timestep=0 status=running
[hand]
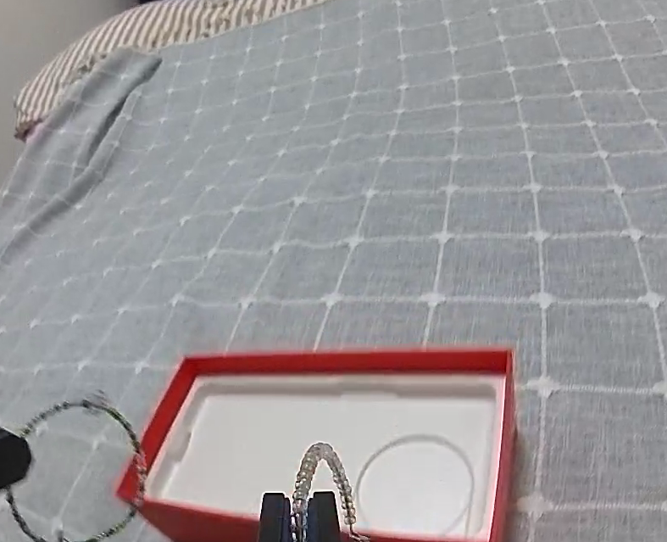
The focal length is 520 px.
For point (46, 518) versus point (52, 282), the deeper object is point (52, 282).
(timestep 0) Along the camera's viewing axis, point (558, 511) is 212 mm out.
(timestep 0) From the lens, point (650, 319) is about 286 mm away.
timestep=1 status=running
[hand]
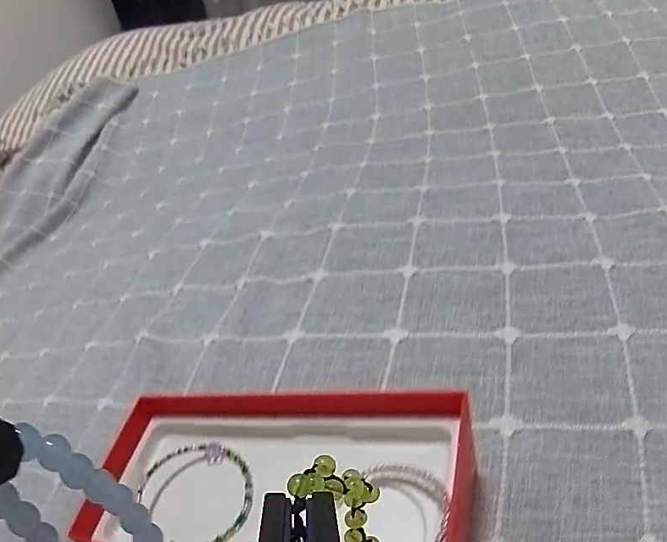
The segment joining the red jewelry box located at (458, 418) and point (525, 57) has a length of 610 mm.
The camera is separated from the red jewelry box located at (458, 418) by 222 mm.
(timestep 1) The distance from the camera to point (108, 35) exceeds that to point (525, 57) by 1524 mm.
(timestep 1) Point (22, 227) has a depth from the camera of 808 mm.
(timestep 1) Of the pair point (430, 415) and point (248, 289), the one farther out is point (248, 289).
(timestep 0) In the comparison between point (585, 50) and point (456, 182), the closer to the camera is point (456, 182).
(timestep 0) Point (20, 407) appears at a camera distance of 406 mm.
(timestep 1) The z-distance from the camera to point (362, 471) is 220 mm.
